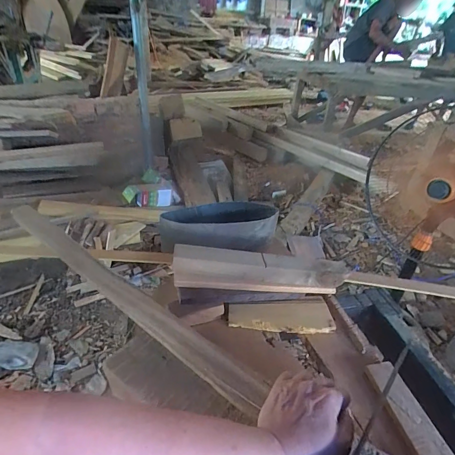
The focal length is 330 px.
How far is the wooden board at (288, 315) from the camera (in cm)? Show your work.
Endpoints: (227, 319), (331, 314)
Real size ≈ 19.0 cm
Size in pixels = sqrt((331 - 227)^2 + (319 - 314)^2) = 104 px
Depth = focal length * real size / size in pixels = 330 * 19.0 / 104 = 60.3 cm
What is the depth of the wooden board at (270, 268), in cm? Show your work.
Endpoints: (172, 264), (344, 281)
Real size ≈ 33.0 cm
Size in pixels = sqrt((344 - 172)^2 + (281 - 264)^2) = 173 px
Depth = focal length * real size / size in pixels = 330 * 33.0 / 173 = 62.9 cm
